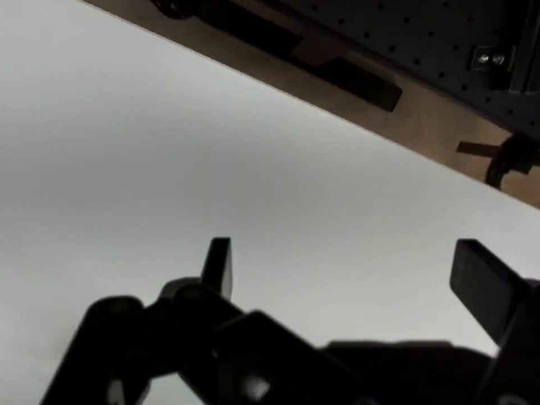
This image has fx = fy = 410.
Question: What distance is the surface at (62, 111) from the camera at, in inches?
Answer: 17.6 in

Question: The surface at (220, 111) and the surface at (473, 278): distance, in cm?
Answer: 36.3 cm

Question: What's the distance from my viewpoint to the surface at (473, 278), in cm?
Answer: 14.5 cm

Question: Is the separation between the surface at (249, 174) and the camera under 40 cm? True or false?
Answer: false

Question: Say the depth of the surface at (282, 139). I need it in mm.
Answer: 473 mm

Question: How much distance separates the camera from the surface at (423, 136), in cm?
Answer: 134.1 cm

